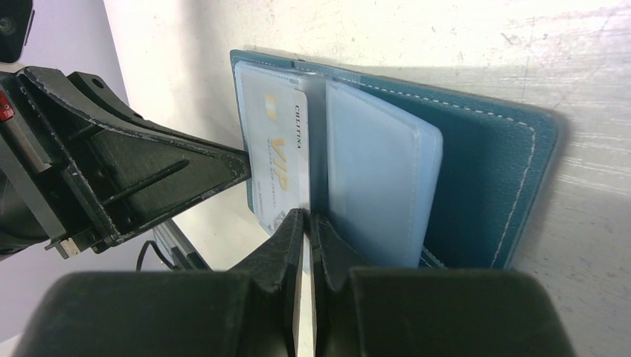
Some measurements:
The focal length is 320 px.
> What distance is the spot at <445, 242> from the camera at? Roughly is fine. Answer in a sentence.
The spot at <445, 242> is at a depth of 10 centimetres.
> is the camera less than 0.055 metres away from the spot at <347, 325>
yes
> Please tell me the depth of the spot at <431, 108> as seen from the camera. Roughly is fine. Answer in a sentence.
The camera sees the spot at <431, 108> at a depth of 9 centimetres.
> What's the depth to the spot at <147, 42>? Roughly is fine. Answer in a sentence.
The range from the camera to the spot at <147, 42> is 35 centimetres.
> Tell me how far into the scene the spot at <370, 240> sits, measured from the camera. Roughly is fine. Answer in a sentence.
The spot at <370, 240> lies at roughly 11 centimetres from the camera.
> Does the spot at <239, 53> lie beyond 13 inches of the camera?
no
